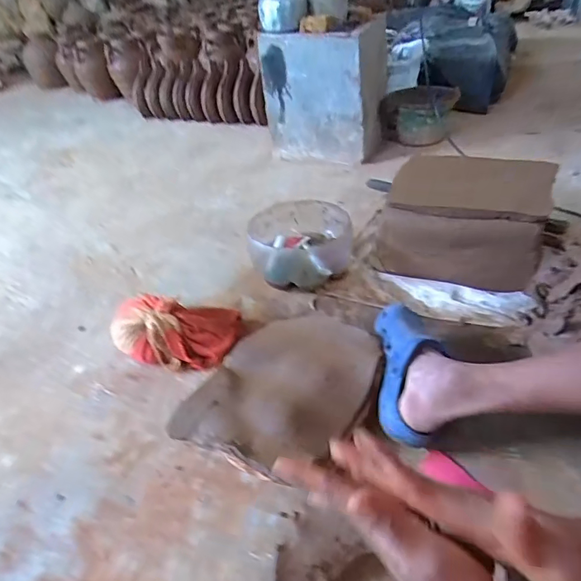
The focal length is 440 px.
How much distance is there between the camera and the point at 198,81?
2.073m

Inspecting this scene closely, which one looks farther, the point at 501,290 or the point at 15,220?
the point at 15,220

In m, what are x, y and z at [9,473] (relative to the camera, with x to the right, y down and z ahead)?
(-0.443, 0.289, 0.702)

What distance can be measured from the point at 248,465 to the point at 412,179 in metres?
0.744

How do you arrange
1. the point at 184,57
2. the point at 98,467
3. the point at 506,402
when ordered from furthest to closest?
the point at 184,57 → the point at 98,467 → the point at 506,402

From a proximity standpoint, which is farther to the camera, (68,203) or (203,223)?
(68,203)

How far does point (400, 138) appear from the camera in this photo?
1562 millimetres

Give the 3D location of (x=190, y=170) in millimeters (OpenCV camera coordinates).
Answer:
(-378, -454, 1685)

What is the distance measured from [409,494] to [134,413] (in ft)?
1.998

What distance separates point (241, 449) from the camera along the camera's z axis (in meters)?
0.639

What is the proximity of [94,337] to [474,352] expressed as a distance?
78.0 centimetres

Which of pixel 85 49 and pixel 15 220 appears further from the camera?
pixel 85 49

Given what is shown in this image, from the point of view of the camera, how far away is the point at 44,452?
731 mm

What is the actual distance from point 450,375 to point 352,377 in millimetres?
156

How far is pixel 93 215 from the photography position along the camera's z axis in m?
1.423

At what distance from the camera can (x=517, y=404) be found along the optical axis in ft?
1.952

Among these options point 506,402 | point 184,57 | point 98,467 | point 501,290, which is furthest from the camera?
point 184,57

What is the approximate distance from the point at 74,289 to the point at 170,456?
59.9 cm

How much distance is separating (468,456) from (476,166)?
642 millimetres

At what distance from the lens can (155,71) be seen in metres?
2.197

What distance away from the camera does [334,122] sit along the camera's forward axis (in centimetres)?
148.9

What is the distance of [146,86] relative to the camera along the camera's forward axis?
2.213 metres

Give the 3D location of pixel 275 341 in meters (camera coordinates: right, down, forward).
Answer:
(-0.027, 0.092, 0.810)
